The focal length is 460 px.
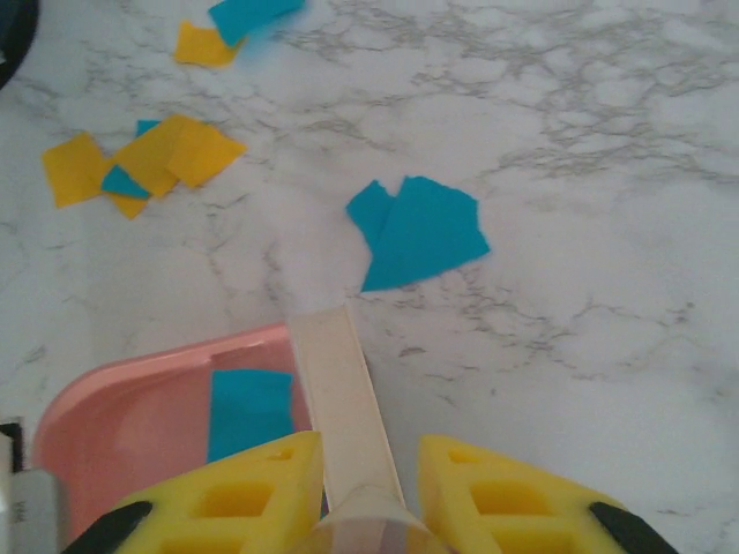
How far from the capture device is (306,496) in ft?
0.242

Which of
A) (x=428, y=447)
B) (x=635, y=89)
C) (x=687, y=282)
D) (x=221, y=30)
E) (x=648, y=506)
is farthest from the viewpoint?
(x=221, y=30)

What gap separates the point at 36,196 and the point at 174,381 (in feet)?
0.569

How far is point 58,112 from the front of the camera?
0.335 meters

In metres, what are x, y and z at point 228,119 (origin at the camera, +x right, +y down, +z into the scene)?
(-0.100, -0.114, 0.321)

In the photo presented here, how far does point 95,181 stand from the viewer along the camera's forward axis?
31.0 cm

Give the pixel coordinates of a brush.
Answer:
(341,382)

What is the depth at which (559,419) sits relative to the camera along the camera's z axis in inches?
9.33

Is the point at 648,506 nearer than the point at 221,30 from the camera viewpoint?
Yes

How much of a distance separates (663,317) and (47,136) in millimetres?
424

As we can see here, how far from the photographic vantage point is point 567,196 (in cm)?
28.0

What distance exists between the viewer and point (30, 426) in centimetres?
25.8

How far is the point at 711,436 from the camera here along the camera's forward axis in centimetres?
22.8

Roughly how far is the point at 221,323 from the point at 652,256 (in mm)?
256

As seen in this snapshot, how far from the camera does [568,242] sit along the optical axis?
27.0cm

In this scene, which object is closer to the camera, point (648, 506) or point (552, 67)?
point (648, 506)

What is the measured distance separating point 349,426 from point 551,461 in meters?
0.126

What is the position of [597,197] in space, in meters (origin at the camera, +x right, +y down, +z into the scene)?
(0.141, -0.051, 0.278)
